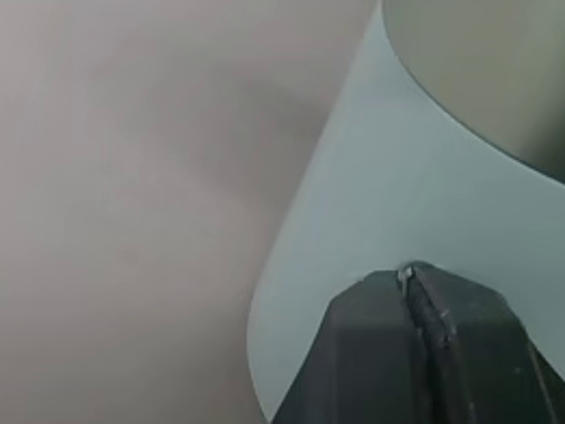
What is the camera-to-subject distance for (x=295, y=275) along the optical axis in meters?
0.12

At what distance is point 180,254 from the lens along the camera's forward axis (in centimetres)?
14.3

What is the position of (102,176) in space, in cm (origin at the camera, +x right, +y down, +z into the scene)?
(-3.1, -0.6, 15.4)

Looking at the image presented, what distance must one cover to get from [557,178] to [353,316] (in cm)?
2.8

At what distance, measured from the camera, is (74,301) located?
131 millimetres

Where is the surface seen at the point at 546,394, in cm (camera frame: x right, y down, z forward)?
(2.2, 1.5, 6.8)

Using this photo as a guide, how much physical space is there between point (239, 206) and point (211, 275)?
0.02 m

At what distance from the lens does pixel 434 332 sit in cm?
7.9

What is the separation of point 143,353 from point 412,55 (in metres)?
0.06

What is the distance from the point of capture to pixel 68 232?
0.14 m

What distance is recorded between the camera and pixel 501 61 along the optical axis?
0.297ft

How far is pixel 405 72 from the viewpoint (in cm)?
10.1

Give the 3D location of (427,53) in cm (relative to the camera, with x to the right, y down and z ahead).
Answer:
(1.7, -1.8, 9.8)

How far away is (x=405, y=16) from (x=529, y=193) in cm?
2.6

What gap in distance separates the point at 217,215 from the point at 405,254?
0.06 meters

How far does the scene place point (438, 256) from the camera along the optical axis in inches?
3.91

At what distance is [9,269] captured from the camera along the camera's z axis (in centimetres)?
13.3
